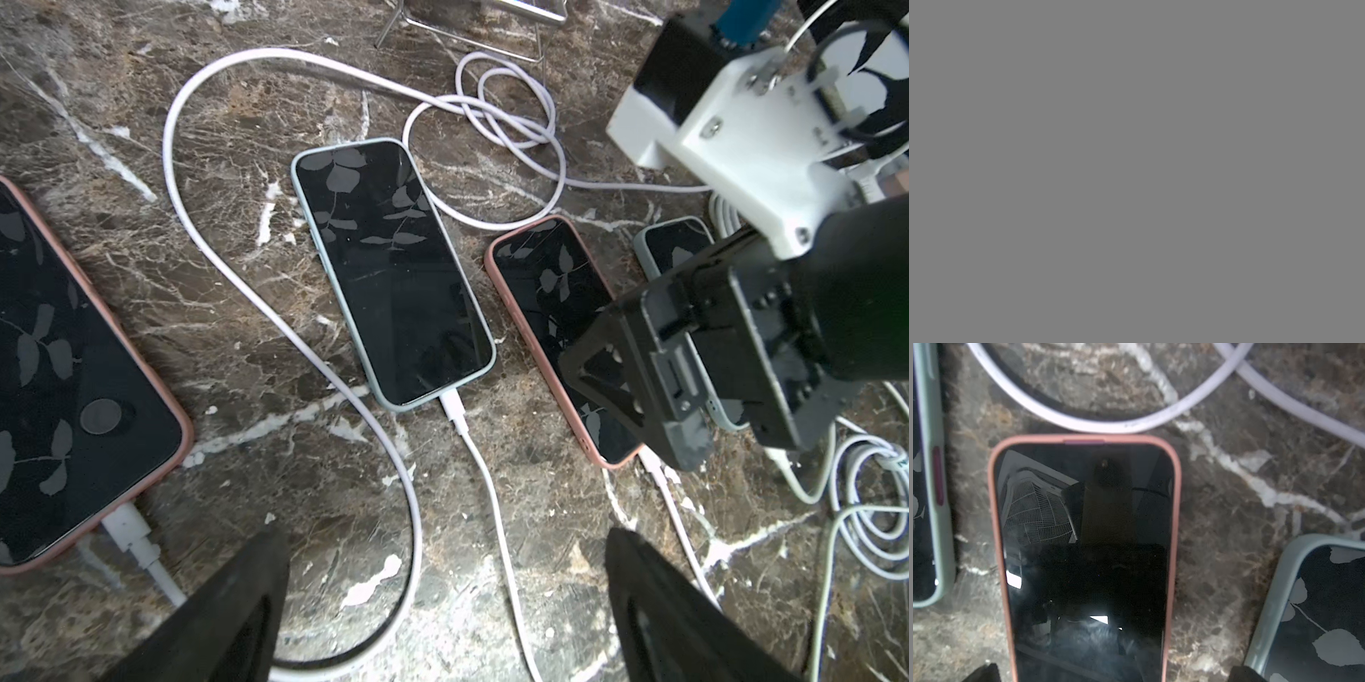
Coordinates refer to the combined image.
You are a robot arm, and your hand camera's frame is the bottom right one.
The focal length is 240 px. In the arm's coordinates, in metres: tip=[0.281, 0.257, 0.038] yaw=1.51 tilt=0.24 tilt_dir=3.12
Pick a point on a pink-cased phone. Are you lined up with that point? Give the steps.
Pink-cased phone: pixel (1087, 560)
Spot straight below the gripper: (1112, 642)
Error right in the image ≈ -0.011 m
Error up in the image ≈ 0.038 m
Image right, in the arm's axes = (cos(yaw), sin(yaw)) = (cos(1.51), sin(1.51)) = (0.061, 0.998)
Image up, in the arm's axes = (-sin(yaw), cos(yaw)) = (-0.998, 0.061)
Move = error right * image right + error up * image up = -0.011 * (0.061, 0.998) + 0.038 * (-0.998, 0.061) = (-0.039, -0.009) m
New position = tip + move = (0.281, 0.257) + (-0.039, -0.009) = (0.242, 0.248) m
Length of the move = sqrt((-0.039)^2 + (-0.009)^2) = 0.040 m
Lined up (within 0.02 m)? 0.040 >= 0.02, so no
